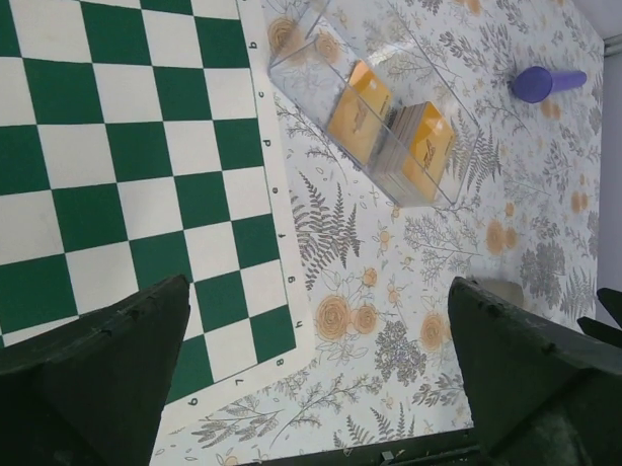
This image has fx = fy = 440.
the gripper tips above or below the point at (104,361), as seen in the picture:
above
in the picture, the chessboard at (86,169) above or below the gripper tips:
above
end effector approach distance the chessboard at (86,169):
0.112 m
